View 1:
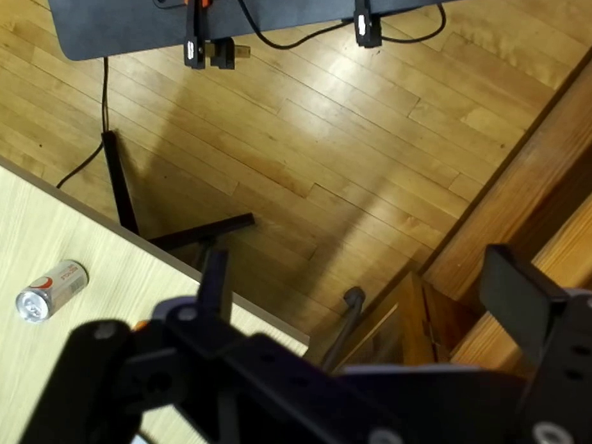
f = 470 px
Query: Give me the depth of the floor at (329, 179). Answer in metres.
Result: 1.30 meters
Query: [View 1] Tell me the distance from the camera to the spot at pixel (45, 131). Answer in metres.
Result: 1.31 meters
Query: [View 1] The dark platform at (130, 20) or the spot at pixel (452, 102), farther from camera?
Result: the spot at pixel (452, 102)
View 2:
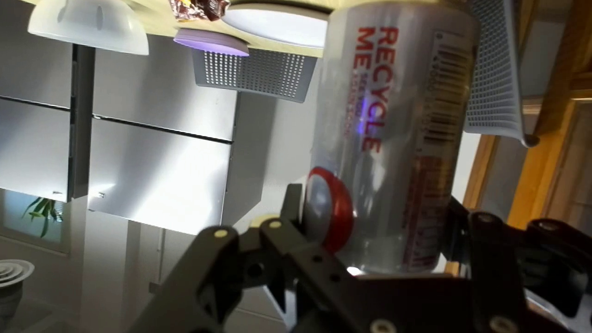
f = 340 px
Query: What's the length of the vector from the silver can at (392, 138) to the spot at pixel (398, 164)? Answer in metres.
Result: 0.01 meters
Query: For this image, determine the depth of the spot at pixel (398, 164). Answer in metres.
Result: 0.12 meters
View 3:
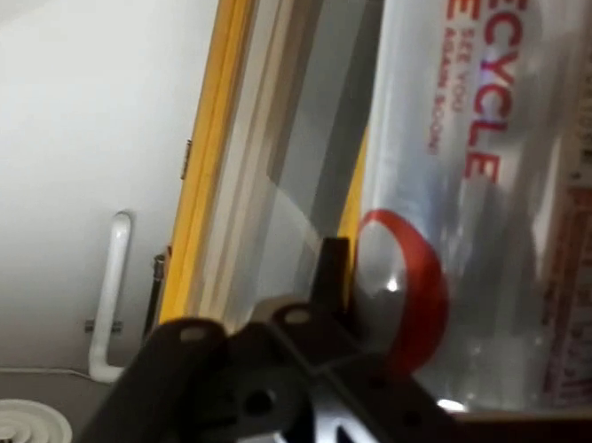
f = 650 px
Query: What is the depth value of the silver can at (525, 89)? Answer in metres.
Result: 0.11 meters
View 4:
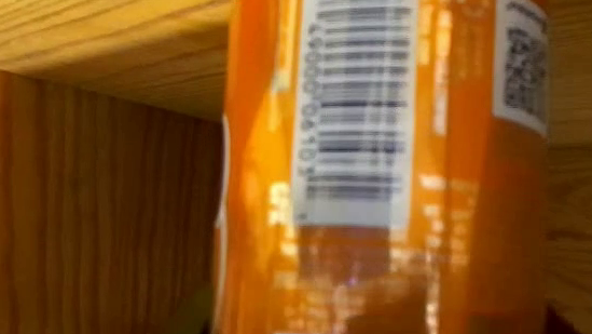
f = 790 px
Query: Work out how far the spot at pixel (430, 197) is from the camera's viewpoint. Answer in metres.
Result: 0.12 meters
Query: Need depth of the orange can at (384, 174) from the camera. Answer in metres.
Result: 0.12 meters
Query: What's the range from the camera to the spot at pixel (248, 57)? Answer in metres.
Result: 0.14 meters
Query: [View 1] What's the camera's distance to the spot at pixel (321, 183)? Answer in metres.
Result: 1.30 meters
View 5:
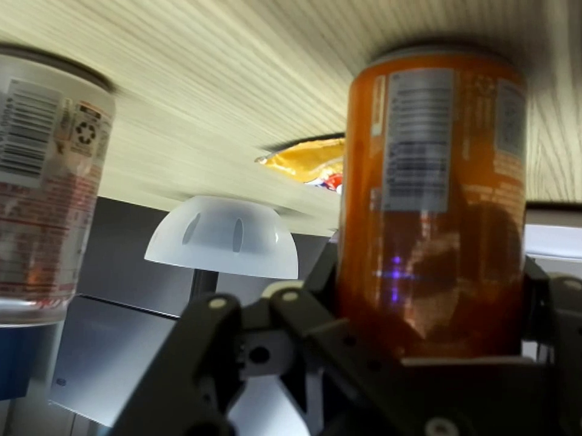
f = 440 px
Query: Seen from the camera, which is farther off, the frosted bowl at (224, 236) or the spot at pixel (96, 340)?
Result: the spot at pixel (96, 340)
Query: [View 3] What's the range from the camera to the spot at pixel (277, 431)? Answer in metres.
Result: 0.12 meters
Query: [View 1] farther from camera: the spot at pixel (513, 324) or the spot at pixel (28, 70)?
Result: the spot at pixel (28, 70)
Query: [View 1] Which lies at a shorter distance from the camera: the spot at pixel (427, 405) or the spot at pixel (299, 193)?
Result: the spot at pixel (427, 405)
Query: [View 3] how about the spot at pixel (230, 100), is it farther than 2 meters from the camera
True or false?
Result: false
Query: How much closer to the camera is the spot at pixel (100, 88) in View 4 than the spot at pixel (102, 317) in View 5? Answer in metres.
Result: 1.70 meters
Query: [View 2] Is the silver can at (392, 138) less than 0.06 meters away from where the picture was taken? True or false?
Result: false
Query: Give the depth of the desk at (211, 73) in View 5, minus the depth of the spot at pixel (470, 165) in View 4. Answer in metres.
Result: 0.03 meters
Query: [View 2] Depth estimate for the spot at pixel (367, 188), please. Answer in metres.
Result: 0.12 meters
